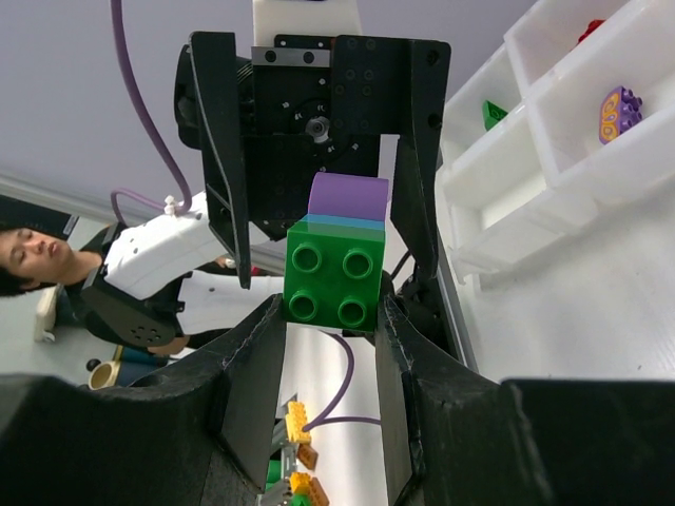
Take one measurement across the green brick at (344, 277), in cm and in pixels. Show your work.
Physical size ≈ 3.0 cm
Edges: (286, 271), (379, 281)
Apparent size = √((379 − 286)² + (281 − 271)²) = 94 px
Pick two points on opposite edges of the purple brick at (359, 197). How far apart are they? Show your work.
Physical size ≈ 3.0 cm
Edges: (312, 192), (386, 200)
Apparent size = √((386 − 312)² + (200 − 192)²) = 74 px
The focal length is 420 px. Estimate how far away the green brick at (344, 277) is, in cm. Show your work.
Depth = focal length × physical size / apparent size = 420 × 3.0 / 94 = 13.4 cm
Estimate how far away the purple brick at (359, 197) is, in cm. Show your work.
Depth = focal length × physical size / apparent size = 420 × 3.0 / 74 = 17.0 cm
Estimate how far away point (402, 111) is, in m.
0.23
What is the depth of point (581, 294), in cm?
39.4
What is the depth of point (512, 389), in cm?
3.3
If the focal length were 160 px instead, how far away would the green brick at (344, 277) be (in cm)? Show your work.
Depth = focal length × physical size / apparent size = 160 × 3.0 / 94 = 5.1 cm
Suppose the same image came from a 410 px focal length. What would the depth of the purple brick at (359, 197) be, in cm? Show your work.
Depth = focal length × physical size / apparent size = 410 × 3.0 / 74 = 16.6 cm
